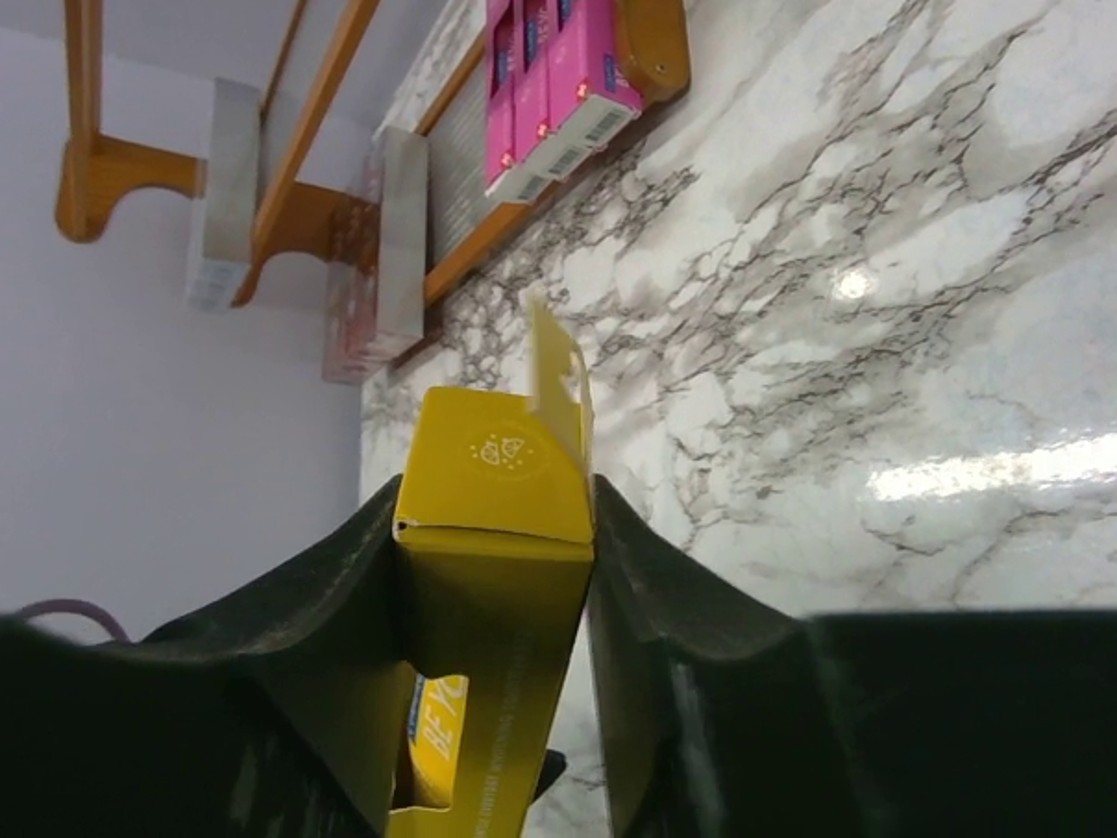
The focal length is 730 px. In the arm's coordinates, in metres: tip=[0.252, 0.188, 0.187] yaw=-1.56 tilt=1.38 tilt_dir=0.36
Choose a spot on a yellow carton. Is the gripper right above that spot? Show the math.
Yellow carton: at (494, 522)
Spot straight below the gripper: (984, 532)
Gap right in the picture ≈ 0.030 m, after correcting for the viewing angle (in raw pixels, the point is left of the landing spot)
Gap up in the picture ≈ -0.010 m
Picture right, in the arm's axes = (cos(yaw), sin(yaw)) = (cos(-1.56), sin(-1.56)) = (0.011, -1.000)
Picture up, in the arm's axes = (-sin(yaw), cos(yaw)) = (1.000, 0.011)
Move = gap right · picture right + gap up · picture up = 0.030 · (0.011, -1.000) + (-0.010) · (1.000, 0.011) = (-0.010, -0.030) m
Target = tip + move = (0.252, 0.188) + (-0.010, -0.030) = (0.242, 0.158) m
Distance to move = √((-0.010)² + (-0.030)²) = 0.032 m
Lined up (within 0.02 m)? 0.032 ≥ 0.02, so no
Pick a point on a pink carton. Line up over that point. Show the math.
Pink carton: at (592, 98)
Spot straight below the gripper: (984, 532)
Gap right in the picture ≈ -0.111 m
Gap up in the picture ≈ 0.221 m
Picture right, in the arm's axes = (cos(yaw), sin(yaw)) = (cos(-1.56), sin(-1.56)) = (0.011, -1.000)
Picture up, in the arm's axes = (-sin(yaw), cos(yaw)) = (1.000, 0.011)
Move = gap right · picture right + gap up · picture up = -0.111 · (0.011, -1.000) + 0.221 · (1.000, 0.011) = (0.220, 0.113) m
Target = tip + move = (0.252, 0.188) + (0.220, 0.113) = (0.472, 0.301) m
Distance to move = √(0.220² + 0.113²) = 0.247 m
Lined up before moving (within 0.02 m)? 0.247 ≥ 0.02, so no
